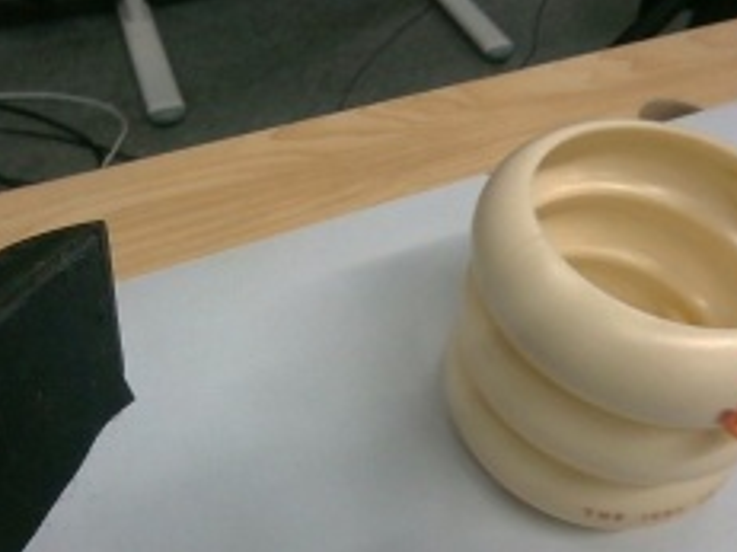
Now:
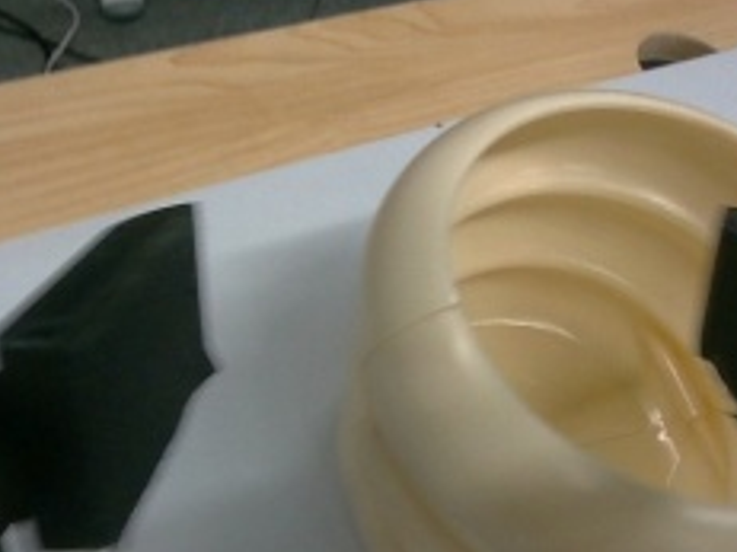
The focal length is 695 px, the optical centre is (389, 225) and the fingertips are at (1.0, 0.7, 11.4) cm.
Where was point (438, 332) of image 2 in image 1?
[536, 252]
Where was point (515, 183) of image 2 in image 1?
[566, 186]
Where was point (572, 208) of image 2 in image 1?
[606, 210]
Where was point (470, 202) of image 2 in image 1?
[539, 196]
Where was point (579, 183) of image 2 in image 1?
[609, 187]
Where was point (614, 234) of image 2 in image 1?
[637, 230]
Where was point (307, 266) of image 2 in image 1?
[400, 277]
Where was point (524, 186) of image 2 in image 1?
[572, 189]
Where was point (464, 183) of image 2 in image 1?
[535, 172]
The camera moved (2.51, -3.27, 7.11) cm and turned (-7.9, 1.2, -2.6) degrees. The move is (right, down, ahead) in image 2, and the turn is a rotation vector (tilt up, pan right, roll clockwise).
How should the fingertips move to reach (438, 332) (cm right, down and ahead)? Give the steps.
Match in image 1: (536, 252)
Lens distortion: small
Without the rotation = (536, 252) rotated by (7.9, -1.2, 2.6) degrees = (522, 162)
Shift in y = 162 - 332 = -170 px
Pixels from centre = 162 - 225 = -63 px
Depth = (focal length * move down - pixels from centre * move ahead) / shift = (695 * (-3.27) - (-63) * 7.11) / (-170) = (-2272.65 - (-447.93)) / (-170) = -1824.72 / (-170) = 10.7 cm
Right of the camera = (x - centre x) * depth / focal length = (438 - 389) * 10.7 / 695 = 0.8 cm
Down from the camera = (y - centre y) * depth / focal length = (332 - 225) * 10.7 / 695 = 1.6 cm
From the fingertips = (right, down, depth) - fingertips = (0.8, 1.6, 10.7) - (1.0, 0.7, 11.4) = (-0.2, 0.9, -0.7) cm
Between the fingers? yes
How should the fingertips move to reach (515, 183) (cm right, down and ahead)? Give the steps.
Match in image 1: (566, 186)
Lens distortion: small
Without the rotation = (566, 186) rotated by (7.9, -1.2, 2.6) degrees = (557, 97)
Shift in y = 97 - 183 = -86 px
Pixels from centre = 97 - 225 = -128 px
Depth = (focal length * move down - pixels from centre * move ahead) / shift = (695 * (-3.27) - (-128) * 7.11) / (-86) = (-2272.65 - (-910.08)) / (-86) = -1362.57 / (-86) = 15.8 cm
Right of the camera = (x - centre x) * depth / focal length = (515 - 389) * 15.8 / 695 = 2.9 cm
Down from the camera = (y - centre y) * depth / focal length = (183 - 225) * 15.8 / 695 = -1.0 cm
From the fingertips = (right, down, depth) - fingertips = (2.9, -1.0, 15.8) - (1.0, 0.7, 11.4) = (1.9, -1.7, 4.4) cm
Between the fingers? no
